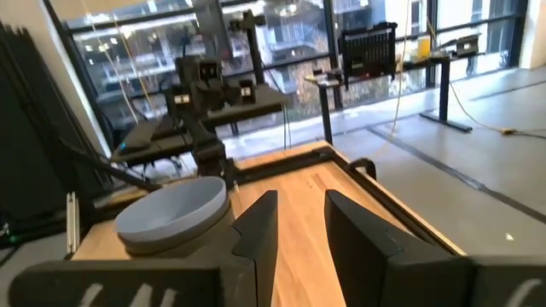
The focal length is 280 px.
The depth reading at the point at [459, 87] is 4.3 meters.
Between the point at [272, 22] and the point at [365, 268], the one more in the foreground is the point at [365, 268].
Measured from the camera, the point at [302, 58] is 3.9 meters away.
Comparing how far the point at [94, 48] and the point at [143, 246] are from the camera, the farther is the point at [94, 48].
